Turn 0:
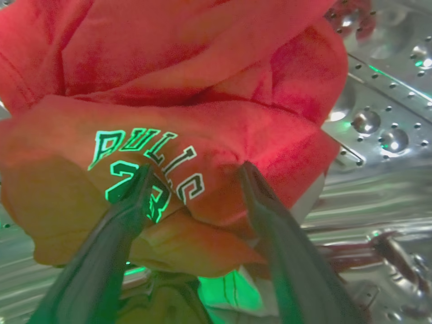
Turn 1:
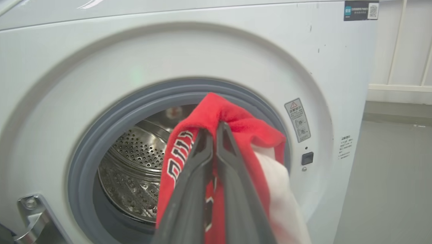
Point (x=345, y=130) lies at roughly 31.3 centimetres from the camera.
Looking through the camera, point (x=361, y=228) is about 67.6 centimetres away.
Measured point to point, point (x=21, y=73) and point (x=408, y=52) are 229.8 centimetres apart.
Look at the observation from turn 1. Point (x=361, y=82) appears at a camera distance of 28.4 centimetres.
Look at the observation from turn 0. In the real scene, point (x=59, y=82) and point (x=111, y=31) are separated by 4.8 centimetres, point to point.
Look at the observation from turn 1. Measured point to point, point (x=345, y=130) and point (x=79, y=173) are 40.4 centimetres apart.
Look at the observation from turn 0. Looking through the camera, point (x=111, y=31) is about 13.2 centimetres away.
